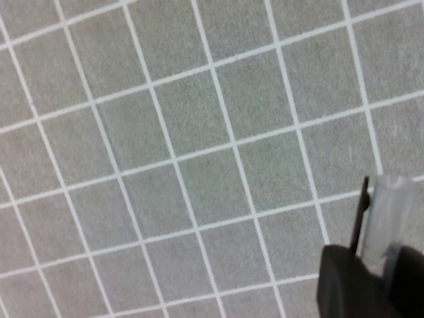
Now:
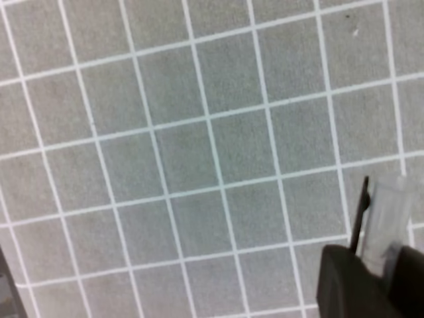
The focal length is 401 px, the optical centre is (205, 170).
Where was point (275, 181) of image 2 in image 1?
[231, 148]
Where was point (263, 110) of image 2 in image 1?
[208, 71]
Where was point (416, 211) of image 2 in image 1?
[388, 168]
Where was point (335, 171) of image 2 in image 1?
[294, 132]
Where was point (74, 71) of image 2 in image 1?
[7, 49]
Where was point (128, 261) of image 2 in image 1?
[86, 246]
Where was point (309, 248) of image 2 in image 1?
[274, 218]
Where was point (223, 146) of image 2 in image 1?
[170, 115]
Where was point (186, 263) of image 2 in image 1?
[146, 244]
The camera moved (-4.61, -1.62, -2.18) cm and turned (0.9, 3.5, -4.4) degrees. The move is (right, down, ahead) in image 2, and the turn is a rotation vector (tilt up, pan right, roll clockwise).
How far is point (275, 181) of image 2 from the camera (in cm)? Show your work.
Match in image 1: (231, 148)
Lens distortion: small
With the camera's turn undone = (231, 148) rotated by (-0.9, -3.5, 4.4) degrees = (208, 155)
Parallax in x = 208 - 275 = -67 px
Pixels from centre = 208 - 205 = 3 px
Depth = (focal length · move right - pixels from centre · move ahead) / parallax = (401 · (-4.61) - 3 · (-2.18)) / (-67) = (-1848.61 - (-6.54)) / (-67) = -1842.07 / (-67) = 27.5 cm
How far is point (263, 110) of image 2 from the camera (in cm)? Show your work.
Match in image 1: (208, 71)
Lens distortion: small
With the camera's turn undone = (208, 71) rotated by (-0.9, -3.5, 4.4) degrees = (191, 77)
Parallax in x = 191 - 263 = -72 px
Pixels from centre = 191 - 205 = -14 px
Depth = (focal length · move right - pixels from centre · move ahead) / parallax = (401 · (-4.61) - (-14) · (-2.18)) / (-72) = (-1848.61 - 30.52) / (-72) = -1879.13 / (-72) = 26.1 cm
